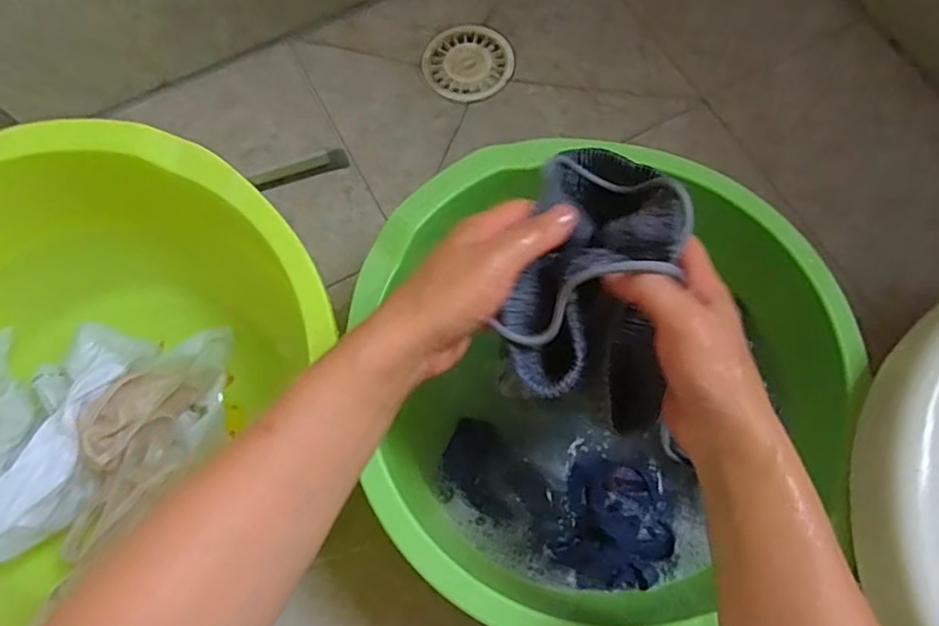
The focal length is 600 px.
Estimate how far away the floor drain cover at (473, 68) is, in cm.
72.9
